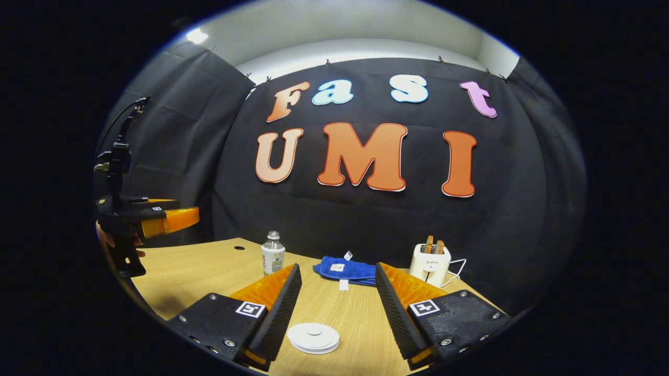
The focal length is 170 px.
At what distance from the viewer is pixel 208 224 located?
2.624 feet

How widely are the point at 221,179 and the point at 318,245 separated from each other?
2.502 feet

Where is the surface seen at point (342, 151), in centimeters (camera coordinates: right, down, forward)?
(2.6, -19.1, 65.8)

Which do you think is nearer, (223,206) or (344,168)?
(344,168)

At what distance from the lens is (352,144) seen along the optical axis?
2.116 ft

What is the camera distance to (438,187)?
1.721 feet

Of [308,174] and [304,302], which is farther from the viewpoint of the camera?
[308,174]

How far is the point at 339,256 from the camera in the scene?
65.9 cm

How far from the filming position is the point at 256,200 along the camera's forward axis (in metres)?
0.781

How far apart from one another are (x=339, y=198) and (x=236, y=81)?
1.355 m

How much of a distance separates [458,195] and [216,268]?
92.1 cm

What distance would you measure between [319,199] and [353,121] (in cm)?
40.4

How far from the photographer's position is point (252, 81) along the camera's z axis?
0.999 metres

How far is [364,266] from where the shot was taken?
57.1cm

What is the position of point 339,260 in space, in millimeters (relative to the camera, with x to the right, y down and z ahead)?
(16, 316, 634)

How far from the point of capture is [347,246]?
64.8 centimetres

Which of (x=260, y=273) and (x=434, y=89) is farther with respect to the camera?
(x=434, y=89)

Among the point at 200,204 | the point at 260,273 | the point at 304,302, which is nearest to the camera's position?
the point at 304,302

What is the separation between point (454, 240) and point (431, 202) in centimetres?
20.1

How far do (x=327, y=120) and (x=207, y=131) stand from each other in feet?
2.593

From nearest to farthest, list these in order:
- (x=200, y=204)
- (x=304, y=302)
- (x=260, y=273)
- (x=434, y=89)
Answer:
(x=304, y=302) < (x=260, y=273) < (x=434, y=89) < (x=200, y=204)

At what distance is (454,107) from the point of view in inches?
19.61

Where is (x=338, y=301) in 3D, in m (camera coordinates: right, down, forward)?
(0.008, 0.338, 0.368)
